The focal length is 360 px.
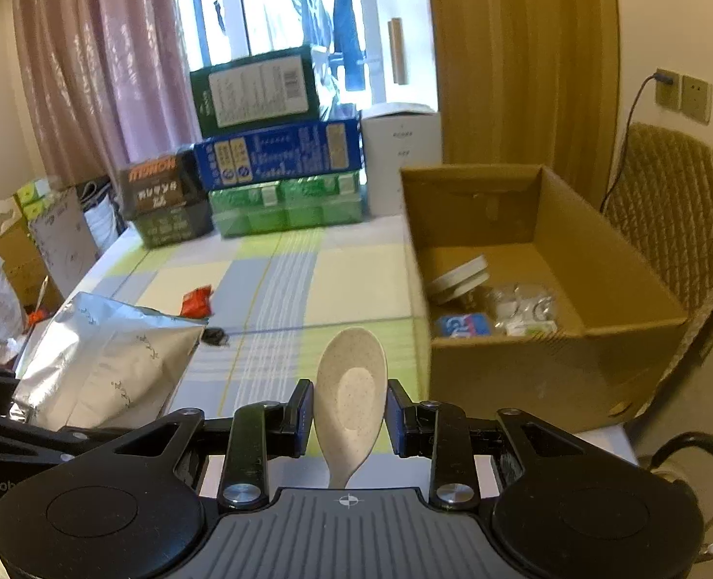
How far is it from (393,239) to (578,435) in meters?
0.403

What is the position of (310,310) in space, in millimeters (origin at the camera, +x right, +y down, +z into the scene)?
(-58, 27, 458)

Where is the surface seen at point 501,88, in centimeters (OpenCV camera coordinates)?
(31.8, -44.1, 66.5)

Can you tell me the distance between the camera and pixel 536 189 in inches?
18.42

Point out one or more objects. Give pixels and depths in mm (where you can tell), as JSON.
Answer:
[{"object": "wicker chair", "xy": [674, 218]}, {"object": "foil bag", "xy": [105, 358], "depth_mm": 144}, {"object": "box", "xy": [538, 353], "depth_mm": 206}, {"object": "pale speckled spoon", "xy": [351, 393], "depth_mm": 145}]

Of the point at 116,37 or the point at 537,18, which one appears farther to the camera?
the point at 116,37

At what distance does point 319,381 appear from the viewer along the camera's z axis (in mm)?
149

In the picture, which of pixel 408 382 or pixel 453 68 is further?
pixel 453 68

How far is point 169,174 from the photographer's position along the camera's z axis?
0.574m

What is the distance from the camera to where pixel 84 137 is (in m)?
1.349

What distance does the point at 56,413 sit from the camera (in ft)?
0.376

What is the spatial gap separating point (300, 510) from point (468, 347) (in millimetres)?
173

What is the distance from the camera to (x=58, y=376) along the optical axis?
0.124 metres

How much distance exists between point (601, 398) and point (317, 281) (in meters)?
0.382

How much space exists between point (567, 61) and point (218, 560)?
0.958 meters

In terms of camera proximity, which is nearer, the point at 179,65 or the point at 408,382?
the point at 408,382

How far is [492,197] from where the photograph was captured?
48.1cm

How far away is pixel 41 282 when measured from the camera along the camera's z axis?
94.2cm
